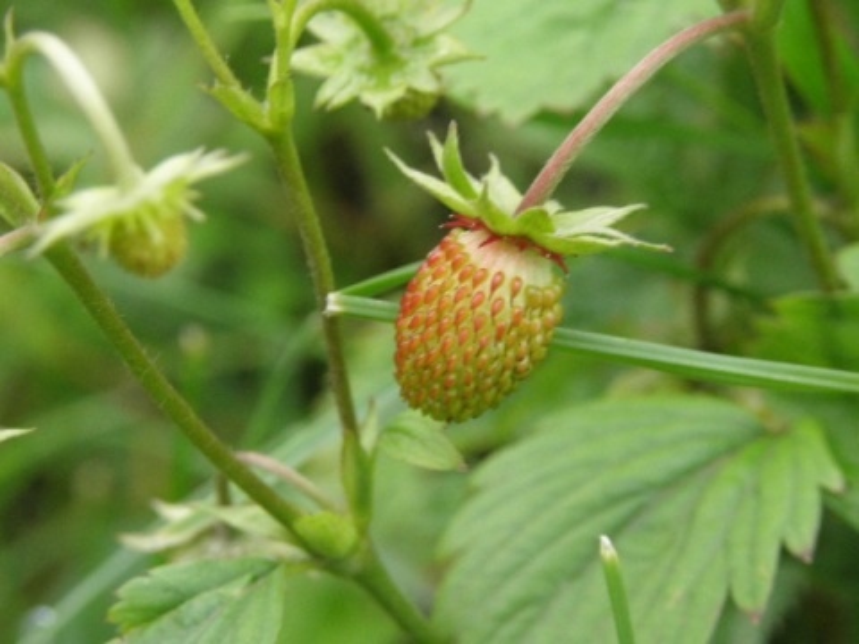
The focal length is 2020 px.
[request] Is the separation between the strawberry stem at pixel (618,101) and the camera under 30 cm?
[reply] yes
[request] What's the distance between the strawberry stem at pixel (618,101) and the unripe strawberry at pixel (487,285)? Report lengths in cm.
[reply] approximately 1.5 cm
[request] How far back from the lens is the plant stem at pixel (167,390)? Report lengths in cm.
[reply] approximately 13.2 cm
